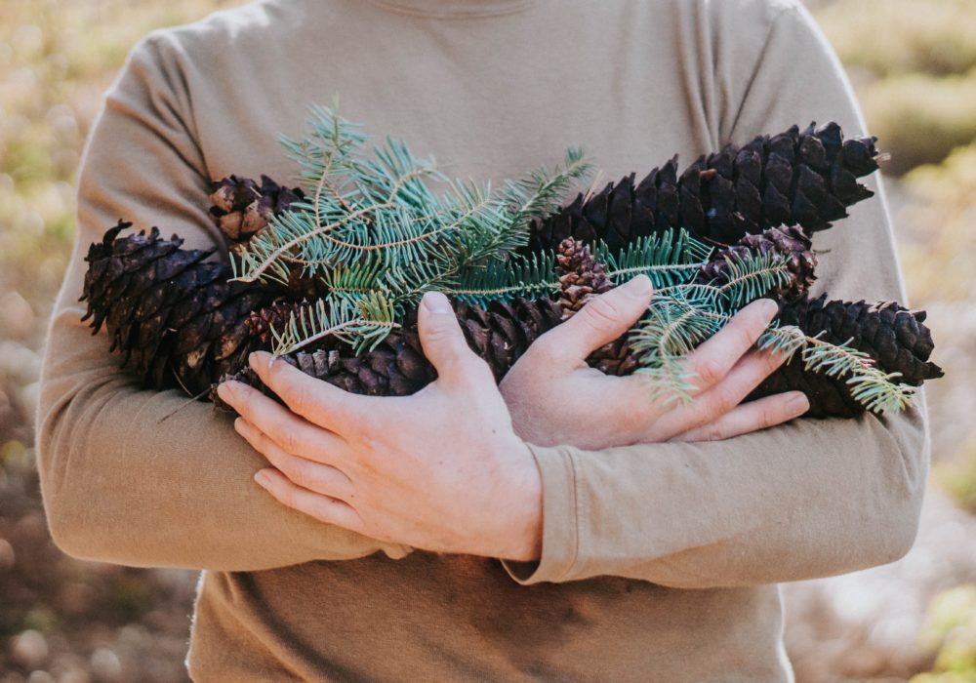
What's nearer the camera in this picture, pixel (457, 4) or the pine cone located at (726, 193)?
=> the pine cone located at (726, 193)
how far is it the sweater cuff located at (552, 520) to the bundle of pine cones located at (703, 199)
Measure in cm.
=> around 20.5 cm
How far is pixel (593, 227) located from the pine cone located at (726, 193)? Measure in cm.
=> around 7.8 cm
does the sweater cuff located at (552, 520) sit further than 170 cm away from the lens
(yes/no)
=> no
Give the depth of the bundle of pine cones located at (703, 199) relative to the camera. Measure in cm.
=> around 79.4 cm
What's the distance from my viewpoint to pixel (593, 227)? Measure in cm.
=> around 79.9 cm
How far is pixel (395, 357) from where the picture was taken? Measure in cm.
=> around 77.5 cm
